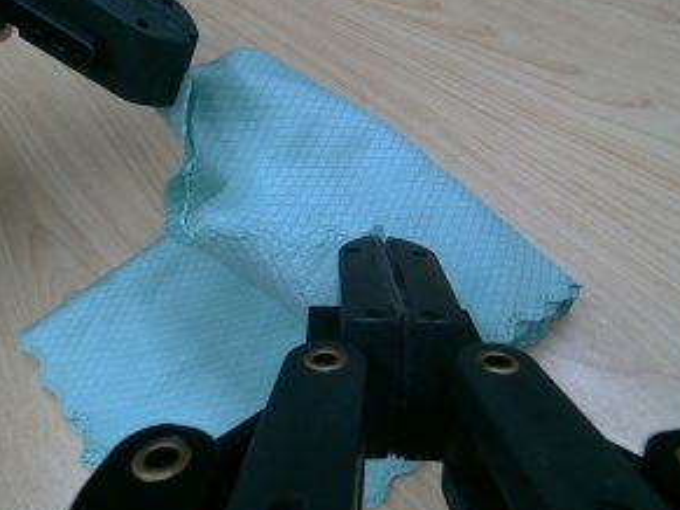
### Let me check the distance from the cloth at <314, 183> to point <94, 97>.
0.197 m

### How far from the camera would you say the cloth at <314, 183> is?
0.130 m

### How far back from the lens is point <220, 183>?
0.134 m

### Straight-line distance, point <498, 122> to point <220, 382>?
0.151 m

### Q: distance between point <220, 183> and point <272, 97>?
0.030 m

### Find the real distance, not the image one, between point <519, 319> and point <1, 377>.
0.175 m

